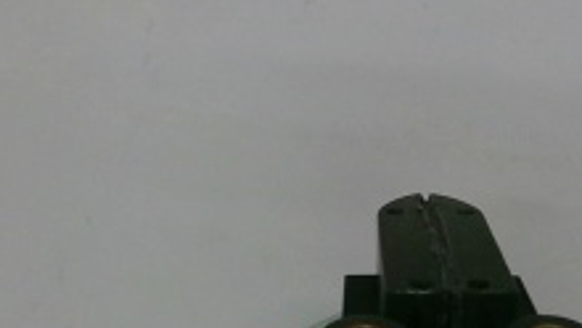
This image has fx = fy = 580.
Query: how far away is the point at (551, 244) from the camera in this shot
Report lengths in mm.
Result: About 137 mm.
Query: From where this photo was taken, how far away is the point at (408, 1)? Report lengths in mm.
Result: About 204 mm from the camera.
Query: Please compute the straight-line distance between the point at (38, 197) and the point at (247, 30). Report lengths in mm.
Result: Best guess: 86 mm.
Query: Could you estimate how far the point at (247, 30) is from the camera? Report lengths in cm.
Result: It's 20.8 cm away.
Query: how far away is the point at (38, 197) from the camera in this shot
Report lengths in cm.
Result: It's roughly 17.7 cm from the lens.
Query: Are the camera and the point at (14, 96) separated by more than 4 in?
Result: Yes.
